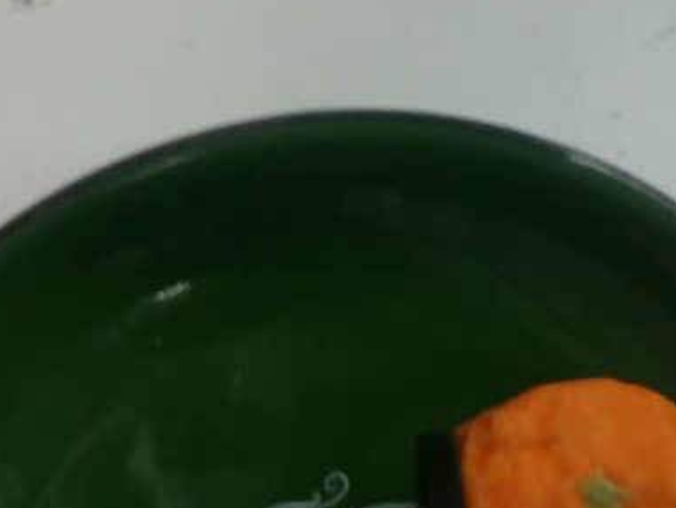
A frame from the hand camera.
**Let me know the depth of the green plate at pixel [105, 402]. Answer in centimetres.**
About 24.4cm.

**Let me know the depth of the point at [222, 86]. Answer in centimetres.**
About 29.7cm.

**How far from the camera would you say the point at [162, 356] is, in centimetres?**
About 24.8cm.

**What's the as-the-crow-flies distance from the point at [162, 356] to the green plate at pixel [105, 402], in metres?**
About 0.016m.

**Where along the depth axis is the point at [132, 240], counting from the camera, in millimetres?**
About 245mm.

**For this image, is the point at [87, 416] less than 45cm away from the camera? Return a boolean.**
True

